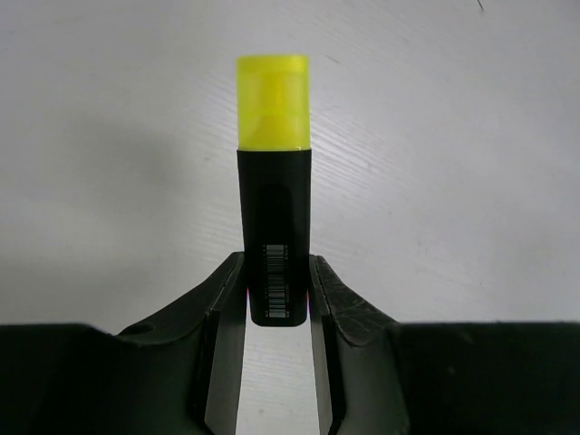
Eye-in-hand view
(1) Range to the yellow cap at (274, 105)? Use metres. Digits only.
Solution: 0.121
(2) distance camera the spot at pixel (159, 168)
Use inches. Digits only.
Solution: 8.4
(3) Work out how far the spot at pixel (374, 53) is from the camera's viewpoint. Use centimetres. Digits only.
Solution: 26.3
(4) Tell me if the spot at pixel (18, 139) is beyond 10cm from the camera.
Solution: Yes
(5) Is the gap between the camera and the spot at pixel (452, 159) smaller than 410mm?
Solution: Yes
